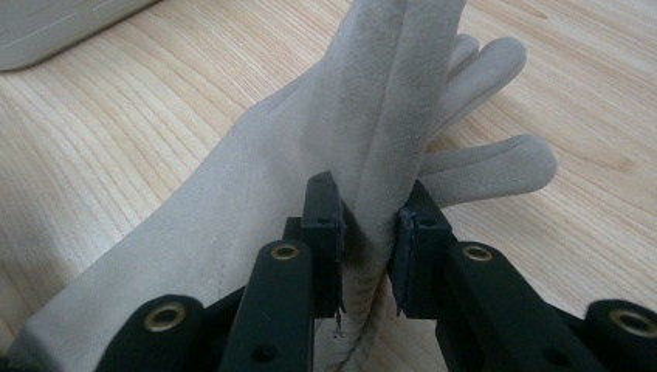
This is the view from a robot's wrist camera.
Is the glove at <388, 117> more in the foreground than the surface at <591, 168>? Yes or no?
yes
